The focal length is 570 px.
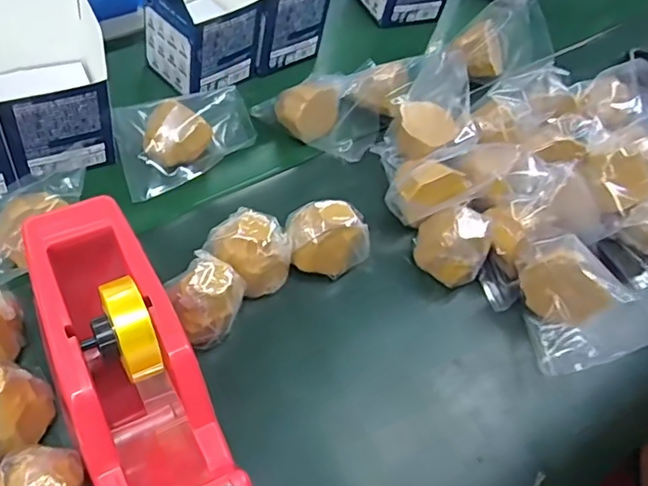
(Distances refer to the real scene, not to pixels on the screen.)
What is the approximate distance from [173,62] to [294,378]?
0.310 m

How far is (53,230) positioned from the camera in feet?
1.007

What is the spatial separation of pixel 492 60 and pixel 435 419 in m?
0.373

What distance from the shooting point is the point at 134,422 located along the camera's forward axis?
329 millimetres

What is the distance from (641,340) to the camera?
394 mm

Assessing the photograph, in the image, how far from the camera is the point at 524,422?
0.396m

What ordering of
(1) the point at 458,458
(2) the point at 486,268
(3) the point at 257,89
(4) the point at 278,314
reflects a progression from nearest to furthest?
(1) the point at 458,458, (4) the point at 278,314, (2) the point at 486,268, (3) the point at 257,89

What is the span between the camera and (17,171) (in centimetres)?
41.8

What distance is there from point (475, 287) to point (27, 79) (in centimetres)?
40.0

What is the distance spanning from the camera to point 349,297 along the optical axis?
445 mm

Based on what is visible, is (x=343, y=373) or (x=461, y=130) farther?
(x=461, y=130)

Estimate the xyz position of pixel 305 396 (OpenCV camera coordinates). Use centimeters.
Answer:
(-1.5, 10.9, 41.0)

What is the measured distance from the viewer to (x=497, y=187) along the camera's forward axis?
0.474m

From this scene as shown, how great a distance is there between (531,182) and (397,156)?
11.0 cm

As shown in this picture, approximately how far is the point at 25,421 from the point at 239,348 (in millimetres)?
154

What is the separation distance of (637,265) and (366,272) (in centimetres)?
22.8

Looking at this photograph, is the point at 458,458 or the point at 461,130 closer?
the point at 458,458

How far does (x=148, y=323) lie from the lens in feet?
0.944

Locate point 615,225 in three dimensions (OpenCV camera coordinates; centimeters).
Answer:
(22.5, -1.5, 48.9)

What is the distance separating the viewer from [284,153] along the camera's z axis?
54.4 cm

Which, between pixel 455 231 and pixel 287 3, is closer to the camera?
pixel 455 231

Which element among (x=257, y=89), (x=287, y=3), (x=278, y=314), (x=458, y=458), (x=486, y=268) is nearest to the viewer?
(x=458, y=458)

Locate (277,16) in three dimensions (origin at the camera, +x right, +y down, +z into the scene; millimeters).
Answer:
(-46, -215, 528)
